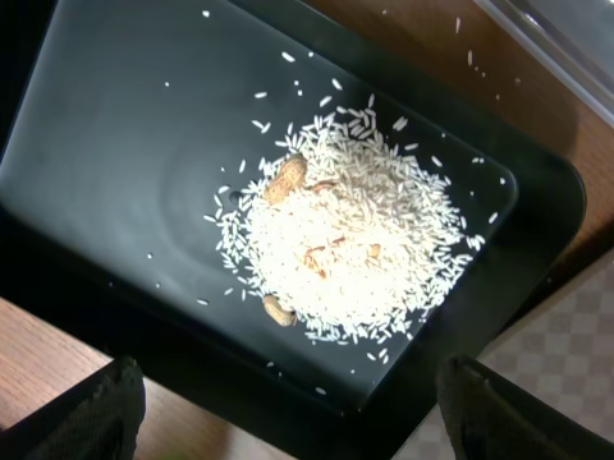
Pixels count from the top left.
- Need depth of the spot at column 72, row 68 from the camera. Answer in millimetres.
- 207 mm
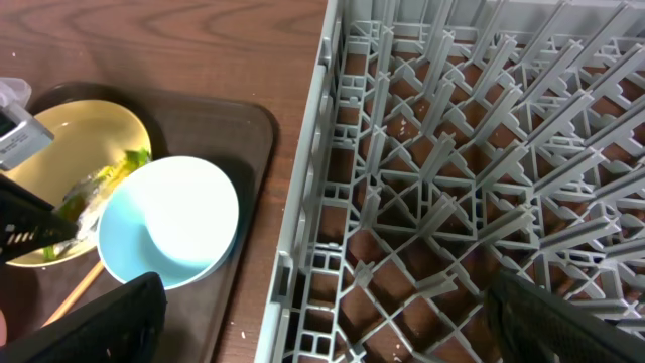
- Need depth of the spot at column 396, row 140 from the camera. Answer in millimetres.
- 328 mm
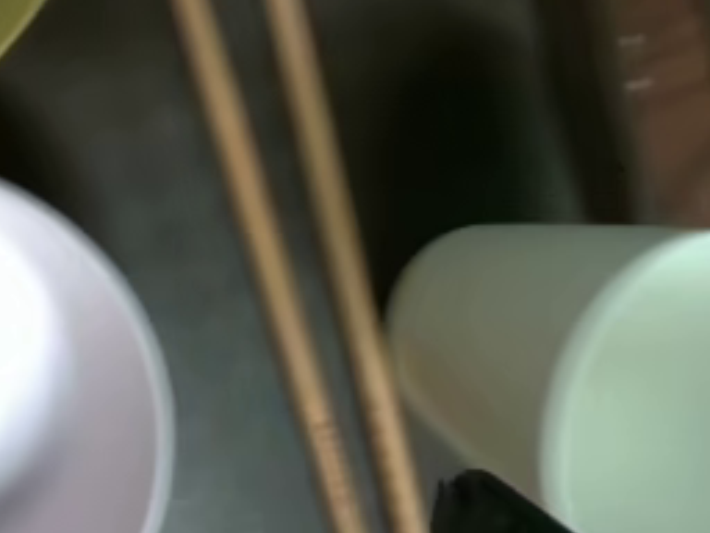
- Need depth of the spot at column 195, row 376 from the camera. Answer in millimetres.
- 238 mm
